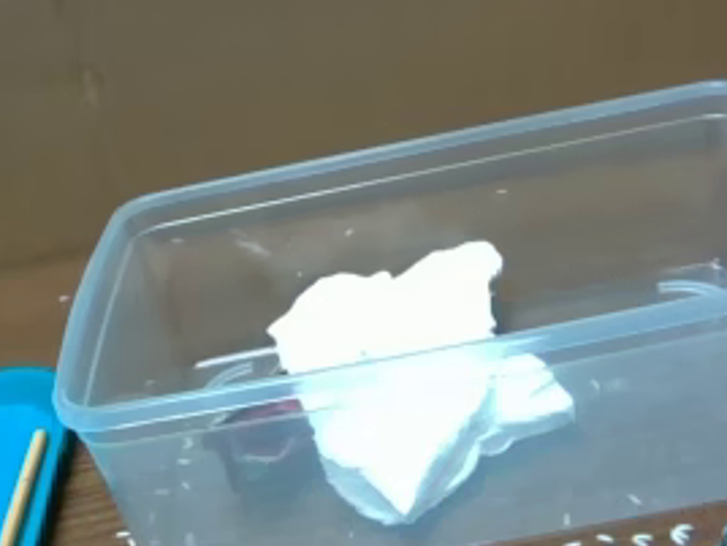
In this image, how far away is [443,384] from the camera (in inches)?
11.25

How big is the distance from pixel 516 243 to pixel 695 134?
101 mm

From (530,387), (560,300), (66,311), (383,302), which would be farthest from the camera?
(66,311)

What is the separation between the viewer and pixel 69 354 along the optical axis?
0.314 metres

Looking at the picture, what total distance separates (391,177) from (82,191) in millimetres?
283

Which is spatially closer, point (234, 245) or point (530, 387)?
point (530, 387)

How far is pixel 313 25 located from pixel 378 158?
18.0cm

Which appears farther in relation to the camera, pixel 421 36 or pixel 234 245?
pixel 421 36

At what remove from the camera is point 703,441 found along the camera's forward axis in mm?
320

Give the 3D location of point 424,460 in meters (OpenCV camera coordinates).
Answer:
(0.020, 0.063, 0.303)

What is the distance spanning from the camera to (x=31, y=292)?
23.48 inches

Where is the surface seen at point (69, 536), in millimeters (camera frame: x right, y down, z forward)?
(-128, 114, 376)

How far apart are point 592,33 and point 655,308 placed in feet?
1.155

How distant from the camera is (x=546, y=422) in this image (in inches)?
11.94

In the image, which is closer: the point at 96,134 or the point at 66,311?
the point at 66,311

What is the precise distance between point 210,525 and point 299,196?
0.179 meters

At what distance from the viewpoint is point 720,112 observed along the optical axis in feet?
1.432

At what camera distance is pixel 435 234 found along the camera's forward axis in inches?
18.10

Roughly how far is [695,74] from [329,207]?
0.312m

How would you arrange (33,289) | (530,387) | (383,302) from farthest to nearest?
(33,289) → (383,302) → (530,387)

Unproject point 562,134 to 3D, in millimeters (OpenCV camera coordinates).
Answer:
(97, -68, 441)

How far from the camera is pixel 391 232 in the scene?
1.494 ft

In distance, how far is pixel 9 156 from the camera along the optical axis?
60.5 centimetres
